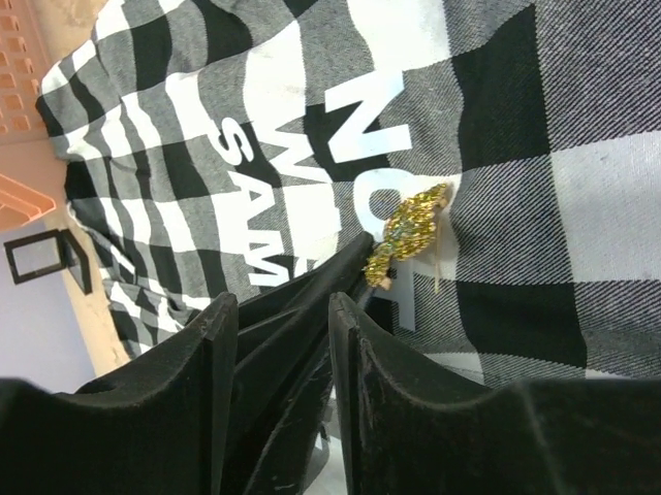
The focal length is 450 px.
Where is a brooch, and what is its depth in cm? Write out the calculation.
Pixel: (407, 229)
Opposite edges: (367, 283), (447, 183)
Span in the image = √((447 − 367)² + (283 − 183)²) = 128 px
Physical span ≈ 4.8 cm
Depth = focal length × physical span / span in the image = 450 × 4.8 / 128 = 16.9 cm
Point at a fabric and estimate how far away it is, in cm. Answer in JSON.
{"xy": [625, 205], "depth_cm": 12.2}
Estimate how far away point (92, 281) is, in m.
0.598
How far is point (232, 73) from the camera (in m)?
0.227
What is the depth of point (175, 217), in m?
0.326
